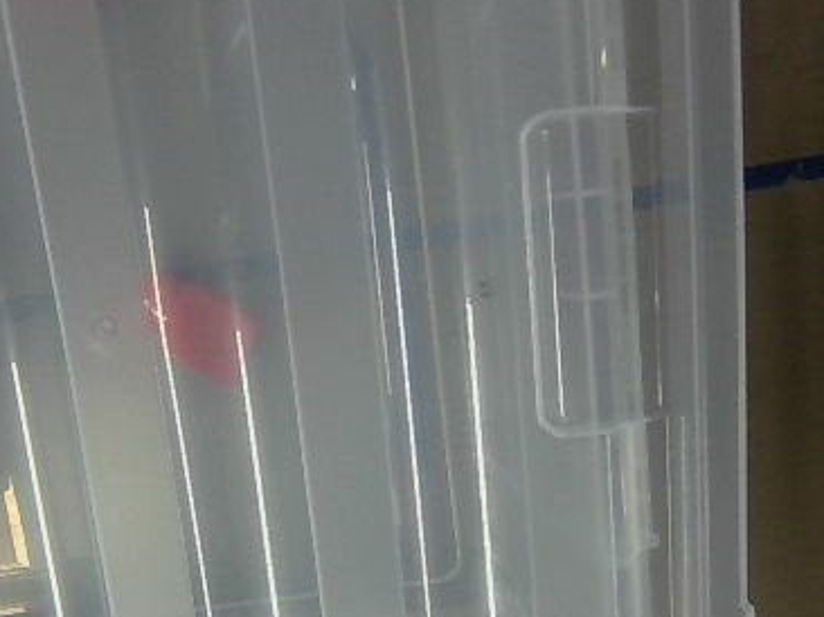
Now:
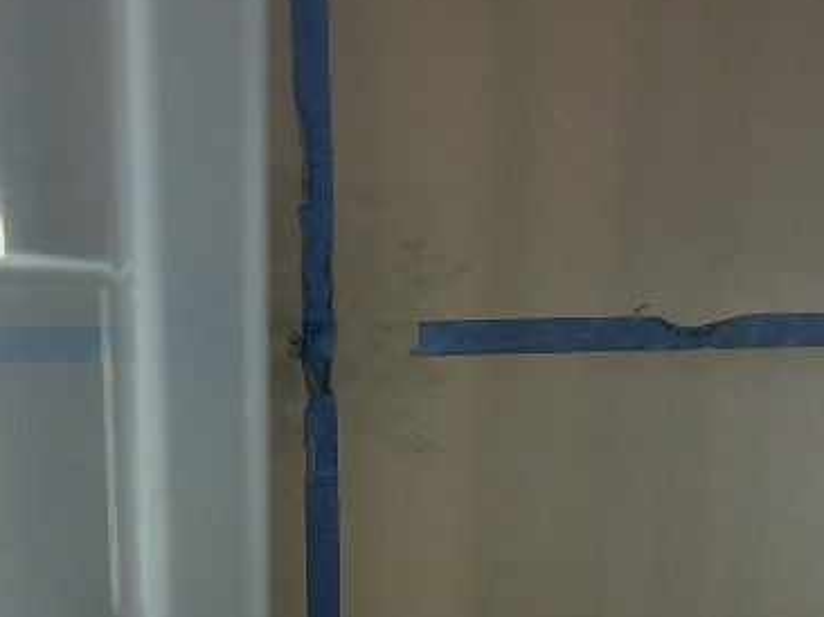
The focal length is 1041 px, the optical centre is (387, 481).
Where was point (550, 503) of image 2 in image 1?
out of view
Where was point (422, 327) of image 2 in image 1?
out of view
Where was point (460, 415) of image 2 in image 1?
out of view
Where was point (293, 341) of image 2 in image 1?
out of view
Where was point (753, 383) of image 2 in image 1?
out of view
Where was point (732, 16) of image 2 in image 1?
out of view
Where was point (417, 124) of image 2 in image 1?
out of view
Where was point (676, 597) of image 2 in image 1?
out of view
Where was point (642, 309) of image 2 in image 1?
out of view
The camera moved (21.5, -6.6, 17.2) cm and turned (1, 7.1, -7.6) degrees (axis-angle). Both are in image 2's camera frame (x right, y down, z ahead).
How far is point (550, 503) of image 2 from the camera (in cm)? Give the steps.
In image 1: out of view, so can't triangulate
Estimated depth ≈ 32.2 cm
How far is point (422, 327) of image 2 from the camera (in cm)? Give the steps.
In image 1: out of view, so can't triangulate
Estimated depth ≈ 30.5 cm
